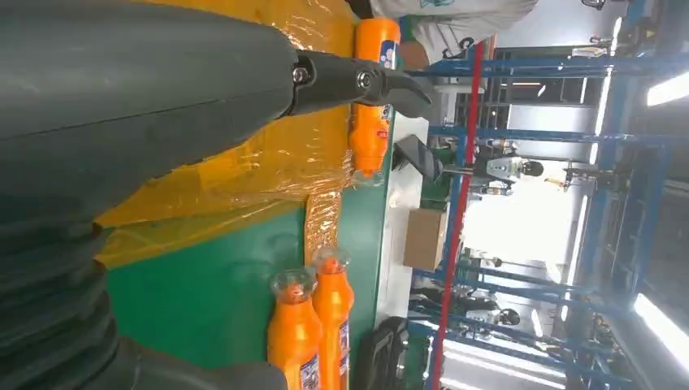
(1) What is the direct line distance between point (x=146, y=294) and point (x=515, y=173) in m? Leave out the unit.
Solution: 3.04
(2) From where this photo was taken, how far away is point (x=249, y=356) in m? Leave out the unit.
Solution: 0.44
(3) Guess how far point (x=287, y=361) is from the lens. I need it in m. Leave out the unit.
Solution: 0.44
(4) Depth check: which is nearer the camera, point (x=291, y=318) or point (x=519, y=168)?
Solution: point (x=291, y=318)
